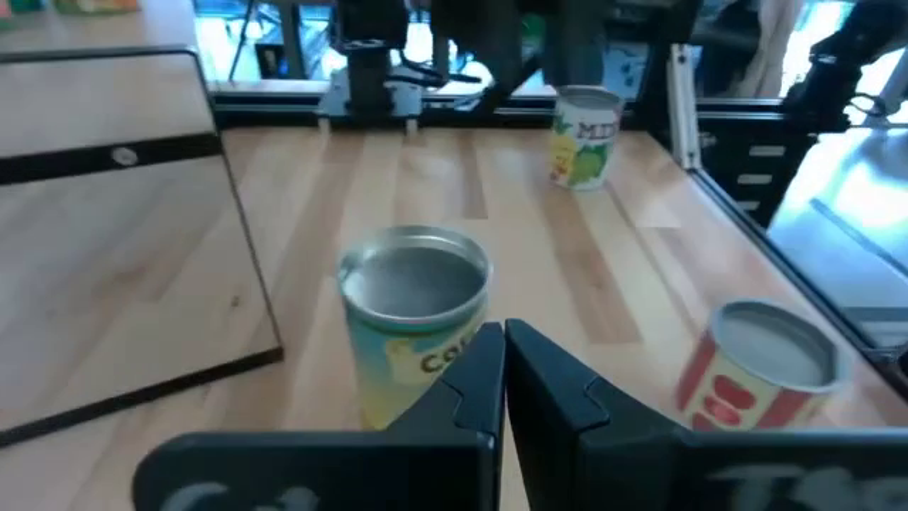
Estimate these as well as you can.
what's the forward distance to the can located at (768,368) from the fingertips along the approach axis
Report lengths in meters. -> ~0.092 m
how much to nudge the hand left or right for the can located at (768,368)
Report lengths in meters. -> right: 0.138 m
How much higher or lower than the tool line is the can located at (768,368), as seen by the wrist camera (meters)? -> down: 0.068 m
